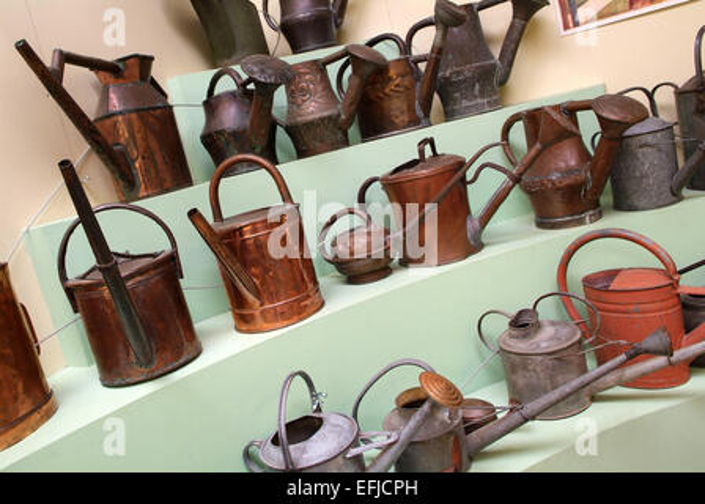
Taking depth into account, what's the distance between the long spout @ [564, 392] and the copper watering can @ [128, 300]?
Options: 33 cm | 52 cm | 81 cm | 127 cm
Answer: 81 cm
How far off is the spot at [361, 161] from the watering can lid @ [315, 443]?
Options: 83 cm | 48 cm
Answer: 83 cm
camera distance: the spot at [424, 284] less than the watering can lid @ [315, 443]?
Options: No | Yes
Answer: No
Distance of the copper watering can @ [128, 300] from the lens?
Options: 732 cm | 429 cm | 148 cm | 252 cm
Answer: 148 cm
